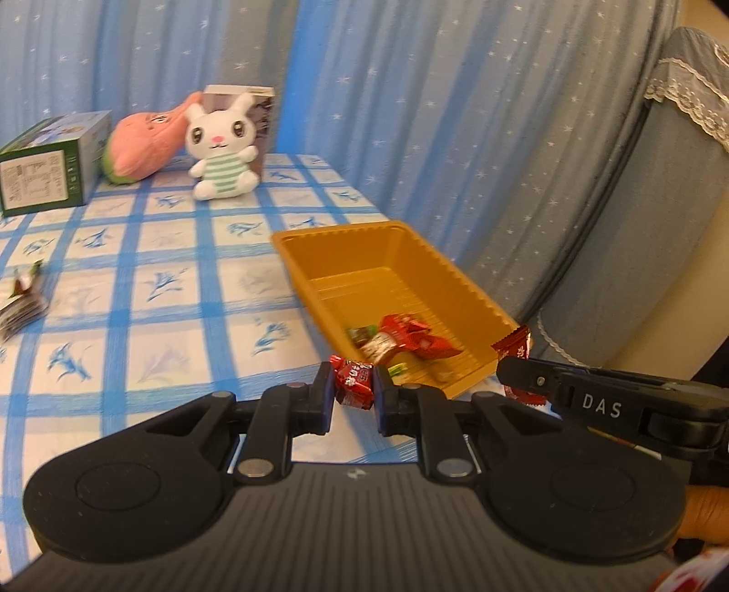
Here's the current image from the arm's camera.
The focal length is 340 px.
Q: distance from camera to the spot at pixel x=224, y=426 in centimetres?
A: 8.2 cm
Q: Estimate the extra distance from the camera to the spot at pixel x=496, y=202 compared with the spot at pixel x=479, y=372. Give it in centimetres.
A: 77.5 cm
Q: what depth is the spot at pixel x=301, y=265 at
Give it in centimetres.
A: 43.1 cm
